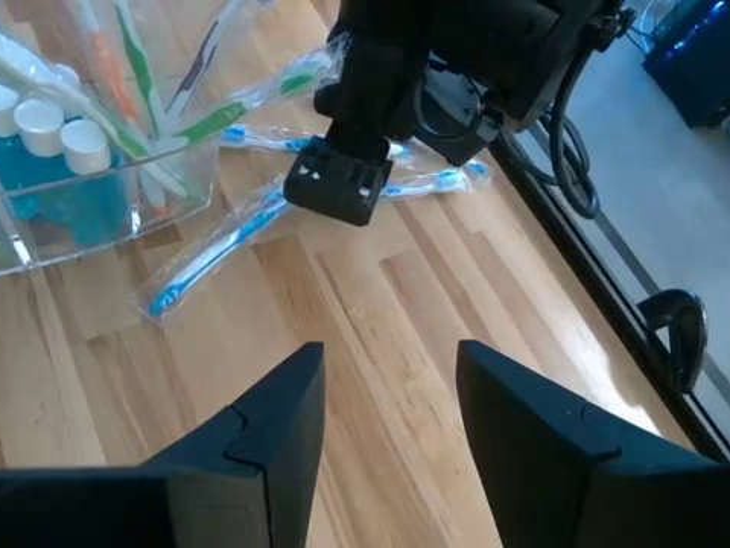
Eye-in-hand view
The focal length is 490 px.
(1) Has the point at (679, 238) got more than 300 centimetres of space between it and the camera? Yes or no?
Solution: No
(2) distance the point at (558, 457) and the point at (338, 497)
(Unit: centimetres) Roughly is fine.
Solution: 27 centimetres
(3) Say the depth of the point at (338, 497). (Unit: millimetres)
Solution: 305 millimetres
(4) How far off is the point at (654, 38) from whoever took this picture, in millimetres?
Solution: 2711 millimetres
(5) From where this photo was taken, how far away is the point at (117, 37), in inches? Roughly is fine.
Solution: 11 inches
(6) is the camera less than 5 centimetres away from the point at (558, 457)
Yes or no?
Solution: No
